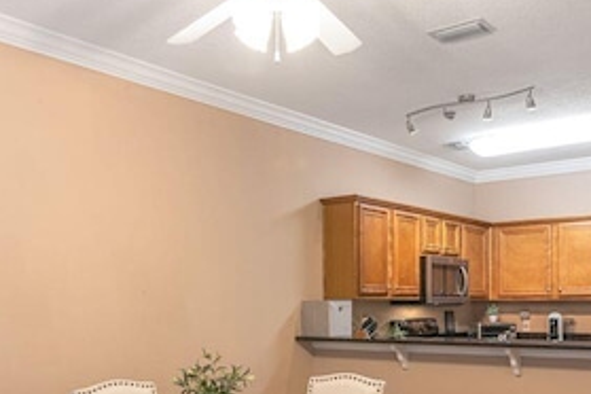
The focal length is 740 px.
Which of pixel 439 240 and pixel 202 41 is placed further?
pixel 439 240

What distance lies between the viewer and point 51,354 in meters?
3.69

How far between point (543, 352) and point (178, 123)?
2556 mm

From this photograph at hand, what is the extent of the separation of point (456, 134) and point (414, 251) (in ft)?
3.25

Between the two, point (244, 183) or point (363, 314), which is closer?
point (244, 183)

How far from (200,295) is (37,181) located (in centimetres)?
126

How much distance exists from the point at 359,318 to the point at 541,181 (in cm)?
266

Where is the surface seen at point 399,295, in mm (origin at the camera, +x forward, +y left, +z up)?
(5806, -826, -793)

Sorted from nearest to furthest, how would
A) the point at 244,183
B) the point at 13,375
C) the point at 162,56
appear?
the point at 13,375 → the point at 162,56 → the point at 244,183

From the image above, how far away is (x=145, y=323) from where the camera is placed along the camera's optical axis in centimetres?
417

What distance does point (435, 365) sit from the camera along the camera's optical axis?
15.4ft

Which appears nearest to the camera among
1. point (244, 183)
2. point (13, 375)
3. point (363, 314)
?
point (13, 375)

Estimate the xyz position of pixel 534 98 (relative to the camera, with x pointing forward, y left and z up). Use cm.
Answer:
(496, -158, 63)

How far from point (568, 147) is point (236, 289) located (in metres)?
3.34

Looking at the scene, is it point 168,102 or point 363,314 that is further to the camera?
point 363,314

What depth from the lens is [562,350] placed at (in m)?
4.12

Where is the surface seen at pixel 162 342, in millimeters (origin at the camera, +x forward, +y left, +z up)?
(4249, 779, -854)

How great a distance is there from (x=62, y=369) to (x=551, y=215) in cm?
507

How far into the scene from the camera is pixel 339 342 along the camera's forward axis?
5.08m

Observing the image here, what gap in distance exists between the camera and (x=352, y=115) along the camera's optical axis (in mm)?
5409

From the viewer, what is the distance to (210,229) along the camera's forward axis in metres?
4.66

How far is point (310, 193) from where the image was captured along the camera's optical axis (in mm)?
5494

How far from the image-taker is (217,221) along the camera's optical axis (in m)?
4.71
